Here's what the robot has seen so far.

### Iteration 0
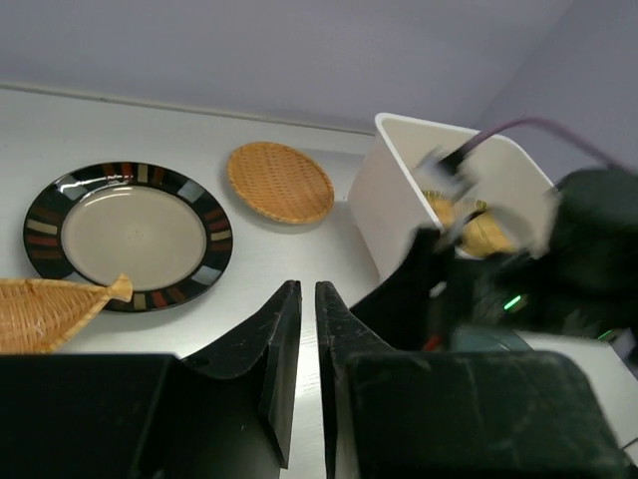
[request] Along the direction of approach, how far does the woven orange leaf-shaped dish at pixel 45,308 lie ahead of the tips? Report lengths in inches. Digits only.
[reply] 4.0

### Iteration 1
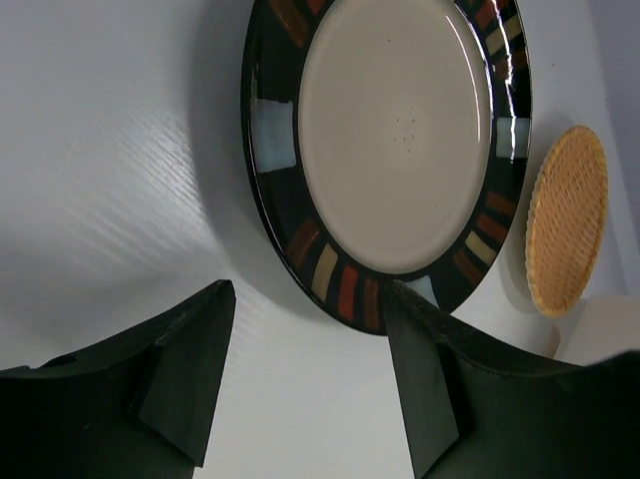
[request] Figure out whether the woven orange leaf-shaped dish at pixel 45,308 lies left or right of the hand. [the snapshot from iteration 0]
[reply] left
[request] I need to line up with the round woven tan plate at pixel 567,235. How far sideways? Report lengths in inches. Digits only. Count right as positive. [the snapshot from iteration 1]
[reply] +9.9
